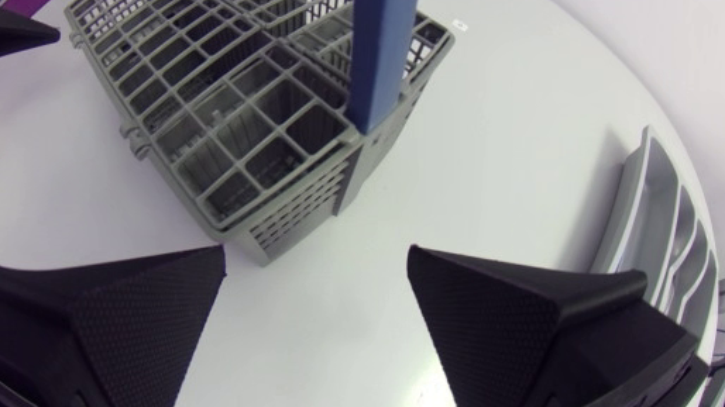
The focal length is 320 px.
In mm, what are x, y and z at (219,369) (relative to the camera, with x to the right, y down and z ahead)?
(-92, 117, 182)

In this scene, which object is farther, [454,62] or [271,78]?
[454,62]

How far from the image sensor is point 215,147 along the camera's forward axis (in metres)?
0.107

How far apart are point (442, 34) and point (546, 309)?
0.452ft

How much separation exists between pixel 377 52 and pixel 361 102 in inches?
0.90

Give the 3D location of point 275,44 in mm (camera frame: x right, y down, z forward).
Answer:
(-35, -67, 120)

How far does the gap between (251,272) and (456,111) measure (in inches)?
8.70

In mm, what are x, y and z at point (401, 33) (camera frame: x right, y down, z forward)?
(12, -47, 80)

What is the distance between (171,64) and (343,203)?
126 millimetres

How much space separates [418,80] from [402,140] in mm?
128

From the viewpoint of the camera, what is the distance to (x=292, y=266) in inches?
8.41

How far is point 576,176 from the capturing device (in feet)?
0.933

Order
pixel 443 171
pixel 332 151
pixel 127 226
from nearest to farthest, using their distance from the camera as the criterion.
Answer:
pixel 332 151 → pixel 127 226 → pixel 443 171

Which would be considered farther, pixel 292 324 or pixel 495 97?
pixel 495 97

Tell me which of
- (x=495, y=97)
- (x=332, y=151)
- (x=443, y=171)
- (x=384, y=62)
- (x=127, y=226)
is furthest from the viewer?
(x=495, y=97)

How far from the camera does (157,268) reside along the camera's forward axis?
5.8 centimetres

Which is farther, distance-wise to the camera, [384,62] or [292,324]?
[292,324]

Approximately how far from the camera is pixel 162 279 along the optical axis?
0.060 m

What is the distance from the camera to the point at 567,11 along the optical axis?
1.383ft

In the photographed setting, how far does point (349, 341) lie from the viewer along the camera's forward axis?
0.670 feet

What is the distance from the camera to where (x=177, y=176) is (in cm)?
9.8

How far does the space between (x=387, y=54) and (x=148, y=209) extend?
0.704ft

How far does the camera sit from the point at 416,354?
20.9 cm
